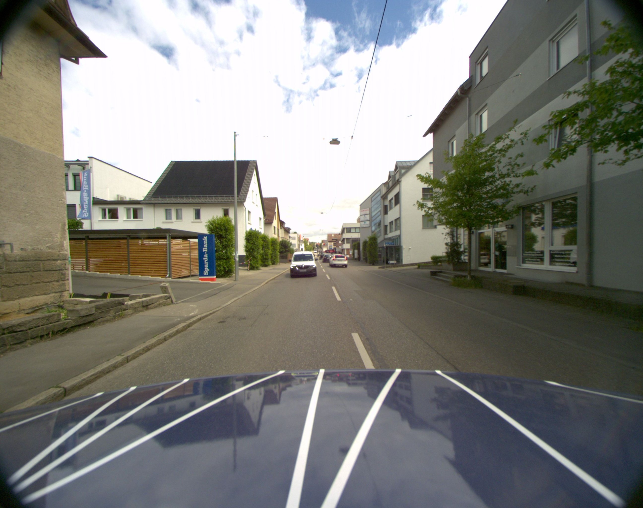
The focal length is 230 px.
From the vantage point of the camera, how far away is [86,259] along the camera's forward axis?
1135 cm

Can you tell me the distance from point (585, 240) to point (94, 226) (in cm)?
3626

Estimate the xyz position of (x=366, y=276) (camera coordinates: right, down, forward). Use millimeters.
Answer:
(3250, 1488, 16889)

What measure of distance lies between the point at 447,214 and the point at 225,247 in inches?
454

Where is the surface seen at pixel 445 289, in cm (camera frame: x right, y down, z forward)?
(547, 146, 1004)

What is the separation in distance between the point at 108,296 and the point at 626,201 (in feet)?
54.1

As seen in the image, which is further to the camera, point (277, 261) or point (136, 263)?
point (277, 261)

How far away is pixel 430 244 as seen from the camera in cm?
2671

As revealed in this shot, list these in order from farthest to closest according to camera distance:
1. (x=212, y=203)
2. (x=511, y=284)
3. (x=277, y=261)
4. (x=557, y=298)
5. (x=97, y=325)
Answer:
(x=277, y=261)
(x=212, y=203)
(x=511, y=284)
(x=557, y=298)
(x=97, y=325)

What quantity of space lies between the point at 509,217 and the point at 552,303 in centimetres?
415

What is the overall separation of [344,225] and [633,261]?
73043 millimetres

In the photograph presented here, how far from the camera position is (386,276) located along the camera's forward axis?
16.3 meters

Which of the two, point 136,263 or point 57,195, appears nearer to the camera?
point 57,195

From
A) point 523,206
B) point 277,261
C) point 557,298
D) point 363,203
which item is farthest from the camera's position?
point 363,203

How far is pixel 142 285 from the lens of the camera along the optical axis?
34.8 feet

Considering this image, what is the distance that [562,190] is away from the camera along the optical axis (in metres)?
7.83

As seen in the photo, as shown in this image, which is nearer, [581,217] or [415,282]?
[581,217]

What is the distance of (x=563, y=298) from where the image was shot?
248 inches

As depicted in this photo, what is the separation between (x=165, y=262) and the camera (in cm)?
1174

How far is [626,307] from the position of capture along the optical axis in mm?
5093

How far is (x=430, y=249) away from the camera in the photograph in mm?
26822

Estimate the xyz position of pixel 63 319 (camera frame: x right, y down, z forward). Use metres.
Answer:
(-4.88, 1.18, 4.25)

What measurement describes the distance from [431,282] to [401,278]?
2.61m
